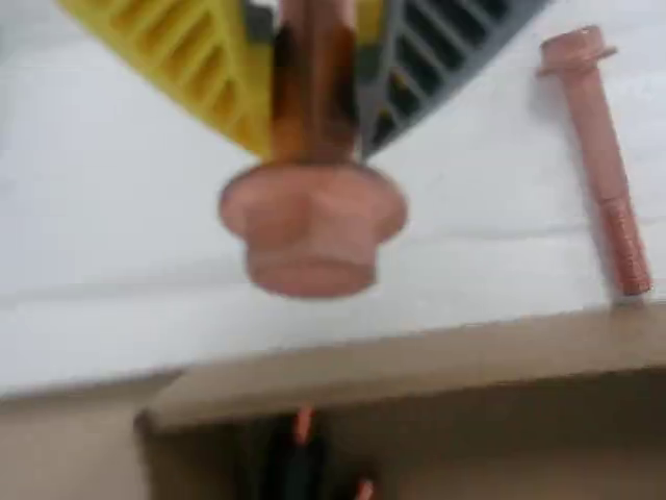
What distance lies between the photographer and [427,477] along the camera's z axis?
0.276m

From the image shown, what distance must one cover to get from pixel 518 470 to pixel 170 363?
0.720 feet

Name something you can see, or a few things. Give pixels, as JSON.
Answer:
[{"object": "bolt", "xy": [312, 229]}, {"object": "sheet", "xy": [125, 240]}, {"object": "box", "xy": [416, 359]}]

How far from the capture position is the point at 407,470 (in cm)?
27.7

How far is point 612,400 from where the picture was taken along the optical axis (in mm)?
280

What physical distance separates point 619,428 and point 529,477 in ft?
0.201

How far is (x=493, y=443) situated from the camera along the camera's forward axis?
27.8 cm

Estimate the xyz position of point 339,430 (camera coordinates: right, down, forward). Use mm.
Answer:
(4, 109, 284)

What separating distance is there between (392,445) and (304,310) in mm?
96

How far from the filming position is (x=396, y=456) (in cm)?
27.9

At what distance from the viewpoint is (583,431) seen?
0.277m

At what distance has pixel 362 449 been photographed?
0.922ft

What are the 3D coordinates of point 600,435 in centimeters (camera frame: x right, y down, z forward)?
(15.7, 10.9, 27.6)

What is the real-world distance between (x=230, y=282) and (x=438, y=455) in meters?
0.165

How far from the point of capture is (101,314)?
0.305 m
